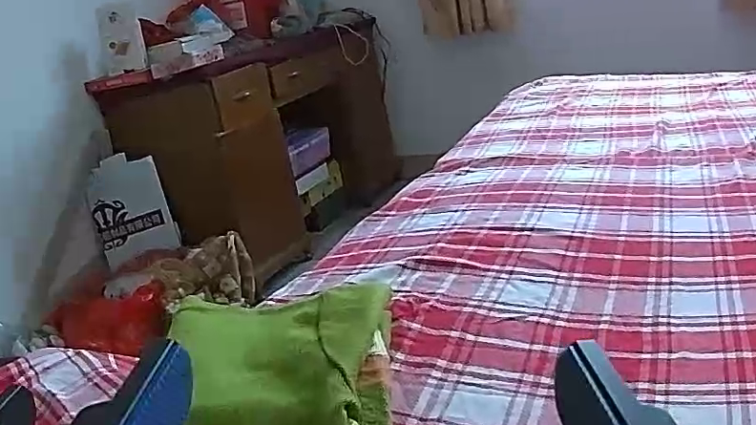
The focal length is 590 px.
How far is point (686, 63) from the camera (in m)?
2.057
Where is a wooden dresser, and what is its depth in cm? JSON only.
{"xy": [213, 126], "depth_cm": 175.9}
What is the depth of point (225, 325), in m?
0.513
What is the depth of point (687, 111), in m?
1.048
